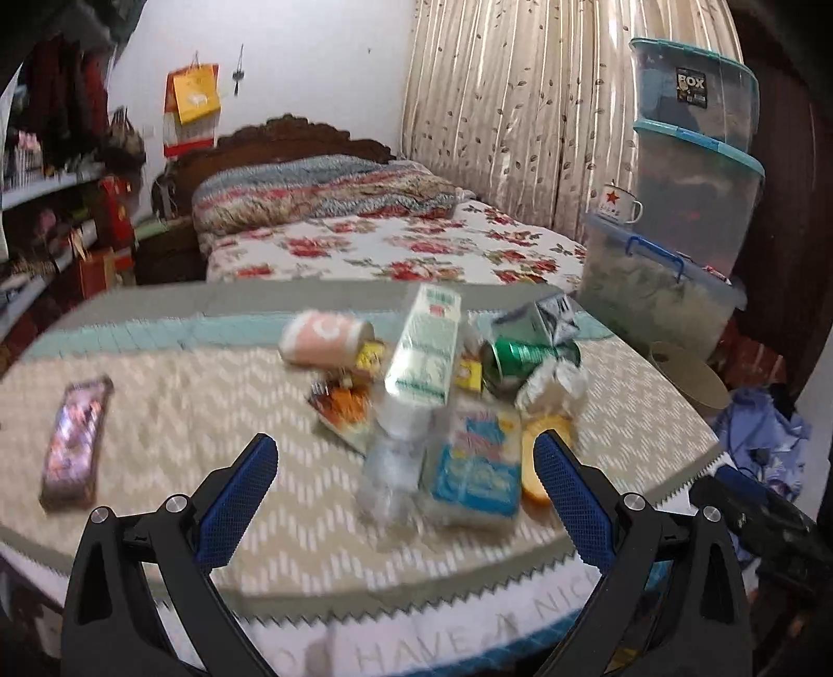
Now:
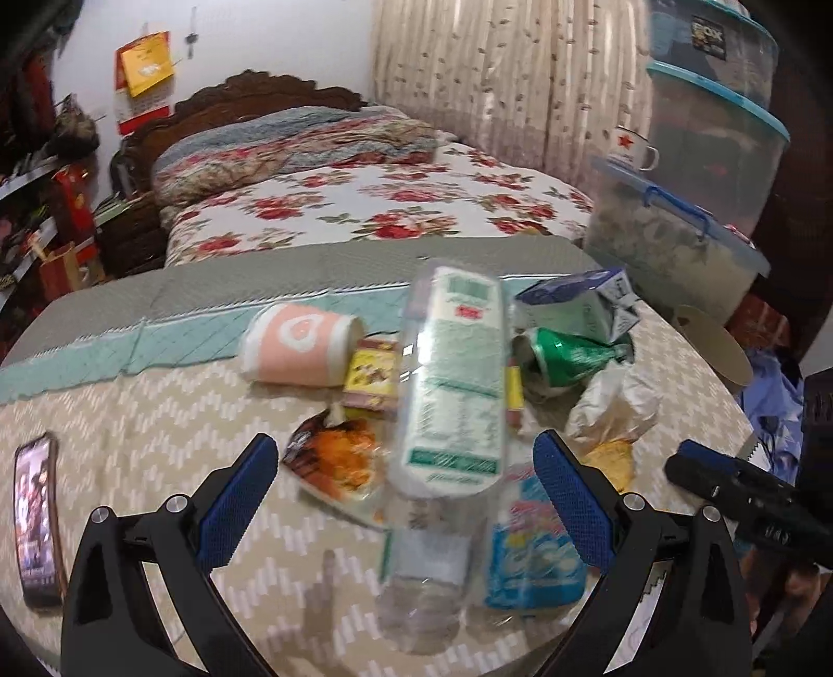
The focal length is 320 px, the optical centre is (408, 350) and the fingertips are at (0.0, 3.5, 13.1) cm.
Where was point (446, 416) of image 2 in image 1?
[414, 362]
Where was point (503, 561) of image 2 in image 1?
[448, 466]
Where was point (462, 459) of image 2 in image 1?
[420, 385]
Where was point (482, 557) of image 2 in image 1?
[433, 463]
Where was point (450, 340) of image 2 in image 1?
[423, 324]
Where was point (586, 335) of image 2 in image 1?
[535, 341]
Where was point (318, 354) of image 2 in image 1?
[339, 341]
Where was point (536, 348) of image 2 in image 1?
[494, 349]
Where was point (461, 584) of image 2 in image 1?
[416, 487]
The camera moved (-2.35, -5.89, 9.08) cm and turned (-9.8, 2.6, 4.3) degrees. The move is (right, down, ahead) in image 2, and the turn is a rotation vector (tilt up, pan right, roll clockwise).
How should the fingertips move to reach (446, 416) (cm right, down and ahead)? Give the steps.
Same point in image 1: (414, 362)
Lens distortion: small
With the camera's turn undone = (414, 362) rotated by (9.8, -2.6, -4.3) degrees = (398, 307)
Disparity in y = 307 - 416 = -109 px
Pixels from centre = 307 - 350 = -43 px
Depth = (focal length * move down - pixels from centre * move ahead) / disparity = (320 * (-5.89) - (-43) * 9.08) / (-109) = (-1884.8 - (-390.44)) / (-109) = -1494.36 / (-109) = 13.7 cm
Right of the camera = (x - centre x) * depth / focal length = (446 - 408) * 13.7 / 320 = 1.6 cm
Down from the camera = (y - centre y) * depth / focal length = (416 - 350) * 13.7 / 320 = 2.8 cm
From the fingertips = (right, down, depth) - fingertips = (1.6, 2.8, 13.7) - (0.0, 3.5, 13.1) = (1.6, -0.7, 0.6) cm
Between the fingers? maybe
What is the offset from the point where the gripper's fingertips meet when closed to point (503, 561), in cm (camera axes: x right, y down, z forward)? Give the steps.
Same point in image 1: (448, 466)
Lens distortion: too large to triangulate
Estimated depth ≈ 12.0 cm
Right of the camera ≈ 4.4 cm
Down from the camera ≈ 9.8 cm
From the fingertips = (right, down, depth) - fingertips = (4.4, 9.8, 12.0) - (0.0, 3.5, 13.1) = (4.4, 6.3, -1.1) cm
Between the fingers? no
